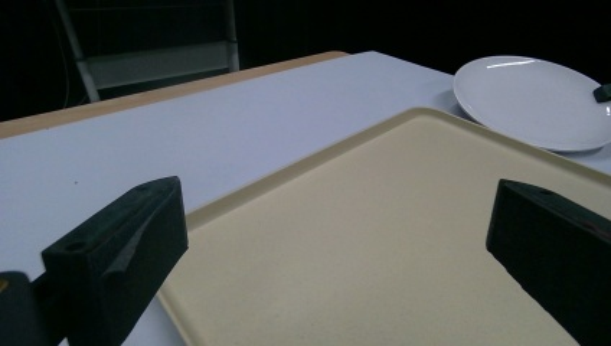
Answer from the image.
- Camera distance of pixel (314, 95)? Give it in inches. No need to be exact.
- 18in.
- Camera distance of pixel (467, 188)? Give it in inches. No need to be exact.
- 12in.
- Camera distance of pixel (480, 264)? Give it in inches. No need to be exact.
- 9in.
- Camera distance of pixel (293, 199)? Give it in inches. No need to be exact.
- 11in.
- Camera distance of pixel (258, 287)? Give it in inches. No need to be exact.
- 8in.
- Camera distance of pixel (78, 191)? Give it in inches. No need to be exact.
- 11in.
